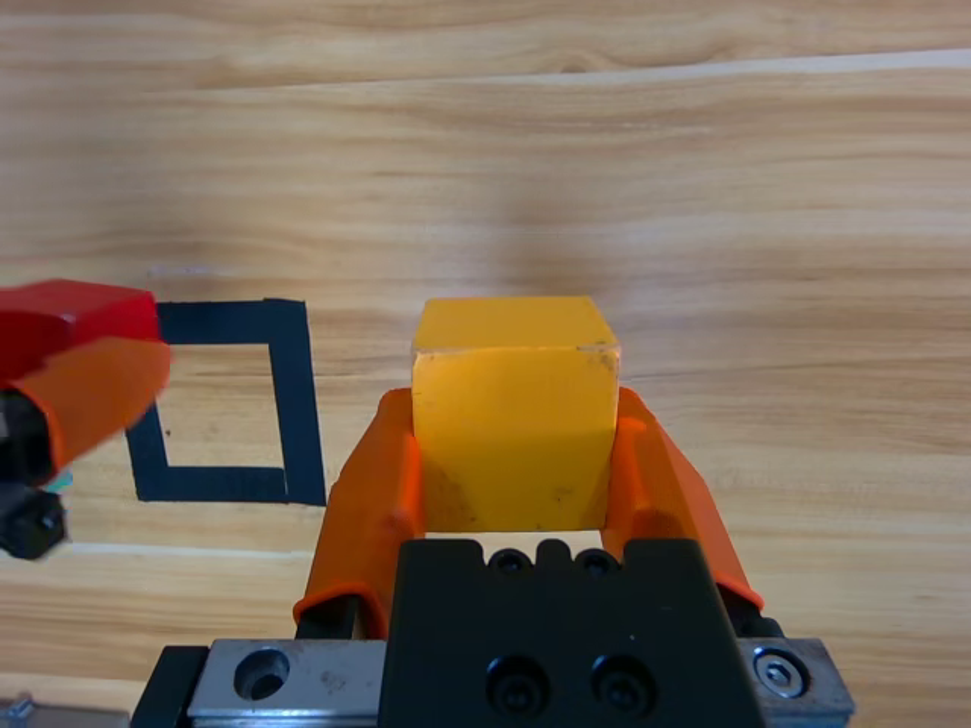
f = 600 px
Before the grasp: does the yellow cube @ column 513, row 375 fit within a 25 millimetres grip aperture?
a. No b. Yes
a.
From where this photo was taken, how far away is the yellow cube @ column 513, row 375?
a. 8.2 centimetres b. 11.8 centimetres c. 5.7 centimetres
b.
